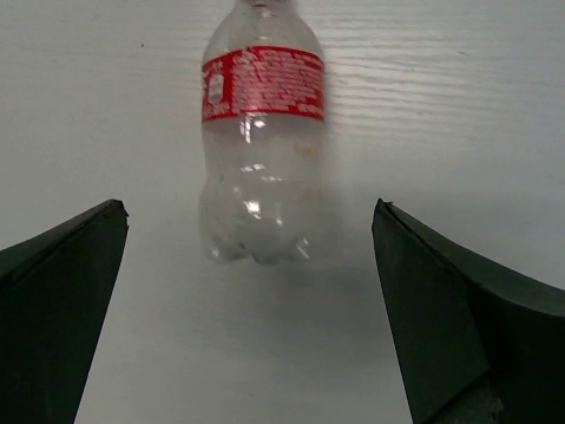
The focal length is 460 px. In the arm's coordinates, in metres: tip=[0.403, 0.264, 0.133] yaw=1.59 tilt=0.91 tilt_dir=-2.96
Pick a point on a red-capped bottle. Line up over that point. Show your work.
Red-capped bottle: pixel (263, 204)
Spot straight below the gripper: (282, 199)
Error right in the picture ≈ -0.008 m
Error up in the picture ≈ -0.003 m
Picture right, in the arm's axes = (cos(yaw), sin(yaw)) = (cos(1.59), sin(1.59)) = (-0.019, 1.000)
Picture up, in the arm's axes = (-sin(yaw), cos(yaw)) = (-1.000, -0.019)
Move = error right · picture right + error up · picture up = -0.008 · (-0.019, 1.000) + (-0.003) · (-1.000, -0.019) = (0.003, -0.008) m
Goal = tip + move = (0.403, 0.264) + (0.003, -0.008) = (0.406, 0.256) m
Distance to move = √(0.003² + (-0.008)²) = 0.009 m
Lined up before the move (within 0.02 m)? 0.009 < 0.02, so yes
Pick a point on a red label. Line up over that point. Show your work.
Red label: pixel (250, 80)
Spot straight below the gripper: (282, 199)
Error right in the picture ≈ -0.013 m
Error up in the picture ≈ 0.052 m
Picture right, in the arm's axes = (cos(yaw), sin(yaw)) = (cos(1.59), sin(1.59)) = (-0.019, 1.000)
Picture up, in the arm's axes = (-sin(yaw), cos(yaw)) = (-1.000, -0.019)
Move = error right · picture right + error up · picture up = -0.013 · (-0.019, 1.000) + 0.052 · (-1.000, -0.019) = (-0.052, -0.014) m
Goal = tip + move = (0.403, 0.264) + (-0.052, -0.014) = (0.351, 0.250) m
Distance to move = √((-0.052)² + (-0.014)²) = 0.054 m
Lined up before the move (within 0.02 m)? 0.054 ≥ 0.02, so no
